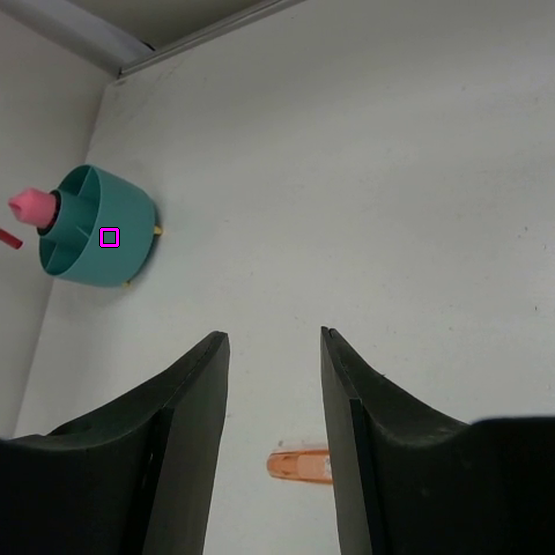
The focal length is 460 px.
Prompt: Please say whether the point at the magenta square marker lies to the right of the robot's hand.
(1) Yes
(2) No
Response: 2

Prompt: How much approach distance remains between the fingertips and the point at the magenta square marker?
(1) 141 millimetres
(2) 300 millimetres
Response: 2

